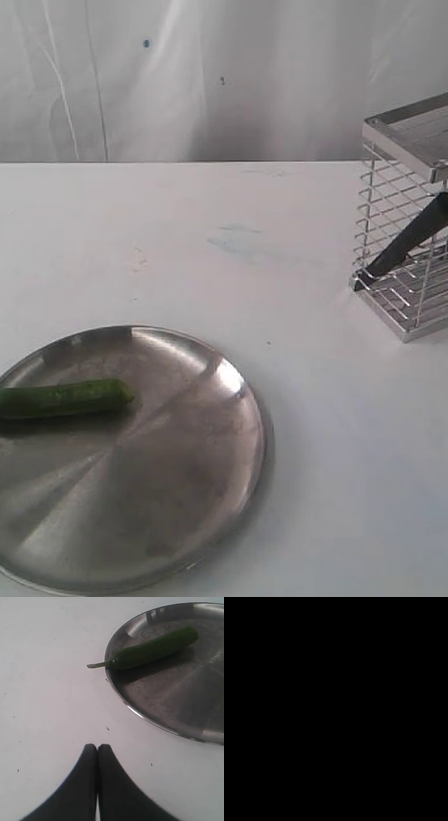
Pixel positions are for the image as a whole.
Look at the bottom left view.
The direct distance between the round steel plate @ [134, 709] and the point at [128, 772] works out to 7 centimeters.
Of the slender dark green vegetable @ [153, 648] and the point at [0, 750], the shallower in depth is the point at [0, 750].
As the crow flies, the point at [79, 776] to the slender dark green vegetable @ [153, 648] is 23 centimeters.
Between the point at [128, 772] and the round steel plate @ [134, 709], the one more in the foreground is the point at [128, 772].
